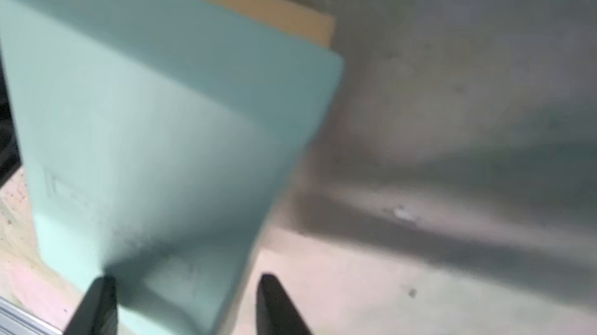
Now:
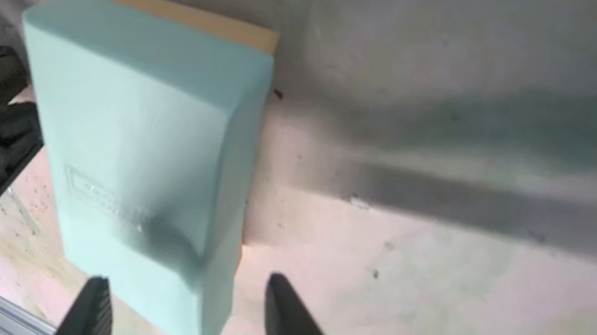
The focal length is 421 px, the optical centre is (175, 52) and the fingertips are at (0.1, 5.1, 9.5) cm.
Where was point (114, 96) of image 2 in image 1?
[117, 96]
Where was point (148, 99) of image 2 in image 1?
[171, 109]
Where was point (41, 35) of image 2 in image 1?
[16, 8]
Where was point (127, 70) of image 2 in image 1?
[143, 70]
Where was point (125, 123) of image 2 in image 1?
[131, 132]
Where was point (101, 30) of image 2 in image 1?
[102, 7]
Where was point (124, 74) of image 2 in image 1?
[138, 74]
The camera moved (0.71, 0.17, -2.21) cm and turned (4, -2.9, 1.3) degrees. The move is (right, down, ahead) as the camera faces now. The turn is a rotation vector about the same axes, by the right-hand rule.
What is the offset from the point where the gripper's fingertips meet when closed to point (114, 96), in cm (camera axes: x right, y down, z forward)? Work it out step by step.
Match in image 1: (117, 96)
Lens distortion: small
Corrected for the turn = (117, 96) rotated by (-4, 2.9, -1.3) degrees = (139, 127)
Parallax in y = 127 - 96 = 31 px
Pixels from centre = 127 - 52 = 75 px
Depth = (focal length * move down - pixels from centre * move ahead) / parallax = (421 * 0.17 - 75 * (-2.21)) / 31 = (71.57 - (-165.75)) / 31 = 237.32 / 31 = 7.7 cm
Right of the camera = (x - centre x) * depth / focal length = (114 - 175) * 7.7 / 421 = -1.1 cm
Down from the camera = (y - centre y) * depth / focal length = (96 - 52) * 7.7 / 421 = 0.8 cm
From the fingertips = (right, down, depth) - fingertips = (-1.1, 0.8, 7.7) - (0.1, 5.1, 9.5) = (-1.2, -4.3, -1.8) cm
Is that point where the fingertips would close? no
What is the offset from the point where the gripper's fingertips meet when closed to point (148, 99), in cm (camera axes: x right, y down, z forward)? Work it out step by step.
Match in image 1: (171, 109)
Lens distortion: small
Corrected for the turn = (171, 109) rotated by (-4, 2.9, -1.3) degrees = (194, 139)
Parallax in x = 194 - 148 = 46 px
Pixels from centre = 194 - 175 = 19 px
Depth = (focal length * move right - pixels from centre * move ahead) / parallax = (421 * 0.71 - 19 * (-2.21)) / 46 = (298.91 - (-41.99)) / 46 = 340.9 / 46 = 7.4 cm
Right of the camera = (x - centre x) * depth / focal length = (148 - 175) * 7.4 / 421 = -0.5 cm
Down from the camera = (y - centre y) * depth / focal length = (99 - 52) * 7.4 / 421 = 0.8 cm
From the fingertips = (right, down, depth) - fingertips = (-0.5, 0.8, 7.4) - (0.1, 5.1, 9.5) = (-0.6, -4.3, -2.1) cm
Is that point where the fingertips would close? no
